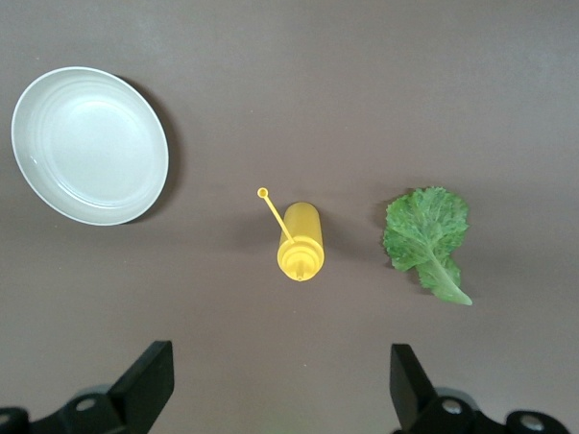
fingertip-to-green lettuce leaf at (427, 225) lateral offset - right: 17 cm
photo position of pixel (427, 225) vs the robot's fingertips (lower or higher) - higher
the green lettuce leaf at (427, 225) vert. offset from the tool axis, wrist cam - up: 1 cm
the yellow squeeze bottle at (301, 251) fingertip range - 20 cm
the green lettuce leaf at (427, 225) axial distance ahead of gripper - 33 cm
